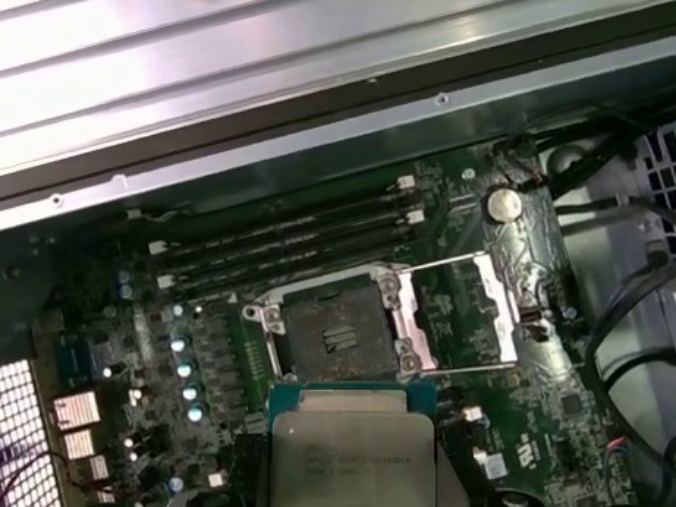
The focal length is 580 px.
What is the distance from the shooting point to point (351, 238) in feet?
1.13

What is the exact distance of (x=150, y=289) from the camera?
0.34 meters

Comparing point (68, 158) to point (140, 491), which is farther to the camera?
point (140, 491)

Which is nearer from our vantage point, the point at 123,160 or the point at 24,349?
the point at 123,160

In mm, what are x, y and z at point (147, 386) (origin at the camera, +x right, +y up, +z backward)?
(-112, -78, -340)

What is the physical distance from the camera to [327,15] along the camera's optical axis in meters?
0.37

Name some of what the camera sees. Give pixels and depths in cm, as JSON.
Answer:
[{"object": "green board", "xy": [543, 443], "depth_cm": 34.6}]

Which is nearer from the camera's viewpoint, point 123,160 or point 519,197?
point 123,160

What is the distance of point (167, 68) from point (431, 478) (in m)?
0.31

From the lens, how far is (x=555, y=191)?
0.36 m

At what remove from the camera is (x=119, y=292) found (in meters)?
0.34

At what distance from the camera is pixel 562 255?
0.35 metres

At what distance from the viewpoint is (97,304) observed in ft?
1.13

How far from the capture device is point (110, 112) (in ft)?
1.21

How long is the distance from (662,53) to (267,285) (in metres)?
0.23

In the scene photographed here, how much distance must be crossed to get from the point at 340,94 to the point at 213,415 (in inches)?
8.67

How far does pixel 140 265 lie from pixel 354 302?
12.9 centimetres

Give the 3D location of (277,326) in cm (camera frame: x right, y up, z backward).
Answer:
(-3.5, -4.2, -34.2)
